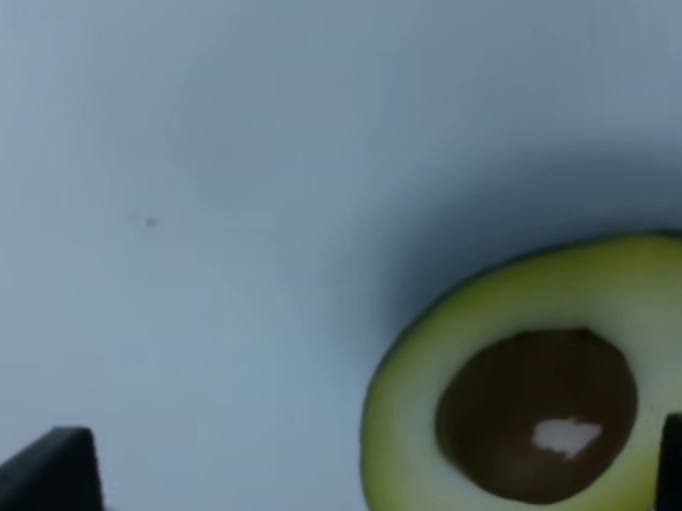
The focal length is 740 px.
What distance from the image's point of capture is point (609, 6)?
160mm

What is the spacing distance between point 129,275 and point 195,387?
0.04 meters

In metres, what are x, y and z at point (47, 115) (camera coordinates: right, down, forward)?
(-0.065, -0.031, 0.169)

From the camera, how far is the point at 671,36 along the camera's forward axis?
163 mm

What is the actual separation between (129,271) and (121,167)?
0.03m

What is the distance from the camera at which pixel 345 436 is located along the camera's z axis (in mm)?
218

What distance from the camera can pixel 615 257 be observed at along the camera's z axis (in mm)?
143

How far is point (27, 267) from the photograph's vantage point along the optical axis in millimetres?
189

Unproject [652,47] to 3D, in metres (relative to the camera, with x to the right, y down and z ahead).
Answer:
(0.068, -0.046, 0.164)

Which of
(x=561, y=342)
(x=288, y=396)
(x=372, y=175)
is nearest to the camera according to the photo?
(x=561, y=342)

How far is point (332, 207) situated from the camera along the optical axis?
0.594 feet

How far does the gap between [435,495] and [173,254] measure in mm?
85

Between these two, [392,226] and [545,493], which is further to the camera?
[392,226]

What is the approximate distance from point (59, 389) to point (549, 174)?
14.2cm

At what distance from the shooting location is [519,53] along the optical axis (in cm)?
16.5

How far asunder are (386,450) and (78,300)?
0.295 feet

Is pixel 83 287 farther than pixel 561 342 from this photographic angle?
Yes

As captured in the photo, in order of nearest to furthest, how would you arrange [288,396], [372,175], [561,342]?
[561,342], [372,175], [288,396]

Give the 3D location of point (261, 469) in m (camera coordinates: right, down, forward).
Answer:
(-0.024, 0.064, 0.224)

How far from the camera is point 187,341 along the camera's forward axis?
0.657 feet

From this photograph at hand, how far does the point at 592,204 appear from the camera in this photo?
0.595 feet

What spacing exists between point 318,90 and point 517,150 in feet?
0.16

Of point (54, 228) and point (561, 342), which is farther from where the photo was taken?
point (54, 228)
